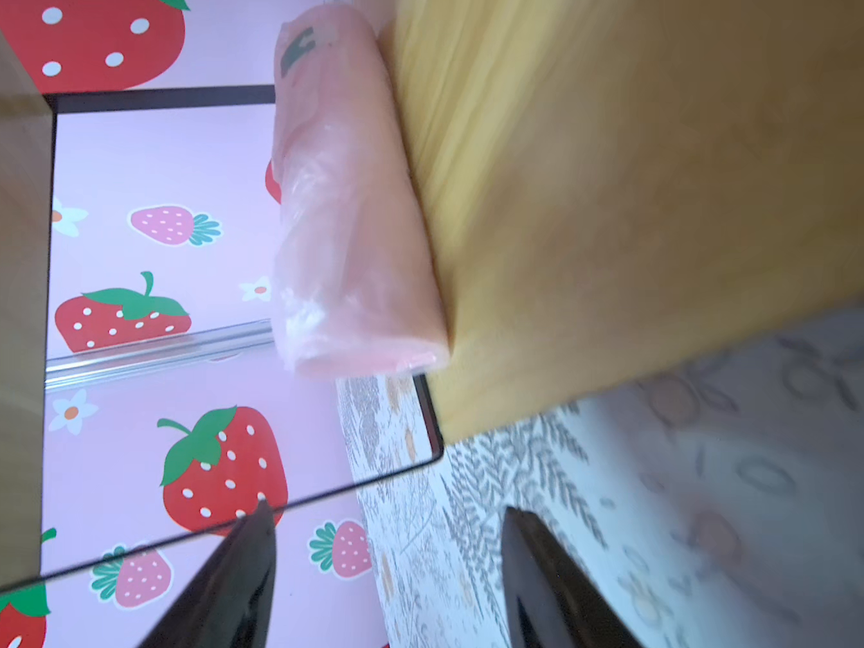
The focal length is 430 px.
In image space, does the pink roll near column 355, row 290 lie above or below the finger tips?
Above.

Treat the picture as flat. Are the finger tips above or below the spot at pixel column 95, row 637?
Above.

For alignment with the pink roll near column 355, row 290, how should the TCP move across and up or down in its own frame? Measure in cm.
Left: 1.0 cm, then up: 2.7 cm.

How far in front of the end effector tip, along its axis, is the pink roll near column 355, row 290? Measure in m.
Approx. 0.062 m.

